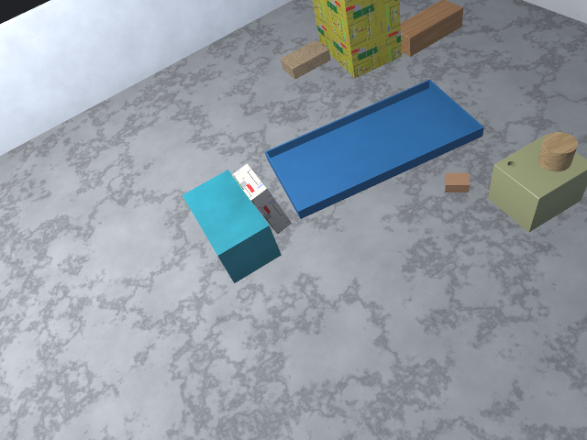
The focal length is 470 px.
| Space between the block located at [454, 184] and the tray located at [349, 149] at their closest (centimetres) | 4.4 cm |
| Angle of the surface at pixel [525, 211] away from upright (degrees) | 0° |
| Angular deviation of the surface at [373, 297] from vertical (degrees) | 90° |
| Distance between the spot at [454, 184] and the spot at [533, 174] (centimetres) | 10.2 cm |
